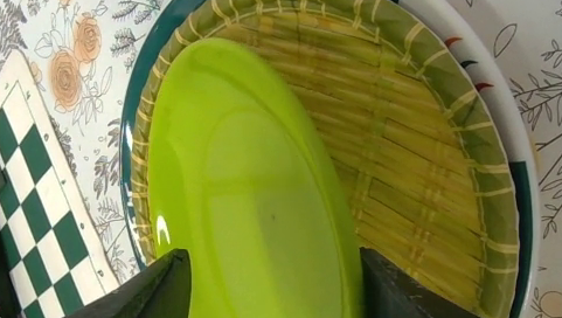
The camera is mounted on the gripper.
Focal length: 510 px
<question>i need the depth for the spot at pixel <397, 297></question>
<answer>~0.102 m</answer>
<question>Which one is less deep in the scene, the spot at pixel <337, 229> or the spot at pixel <196, 136>?</question>
<answer>The spot at pixel <337, 229></answer>
<question>Is distance camera to the spot at pixel <1, 255> smaller than 0.3 m? Answer yes or no.</question>
<answer>No</answer>
<question>What margin of depth does the spot at pixel <110, 236> have over the spot at pixel <243, 154>?</question>
<answer>~0.165 m</answer>
<question>Range to the spot at pixel <411, 223>?</question>
<answer>~0.166 m</answer>
<question>I want to know how far the spot at pixel <411, 223> is from the spot at pixel <243, 154>.</question>
<answer>~0.061 m</answer>
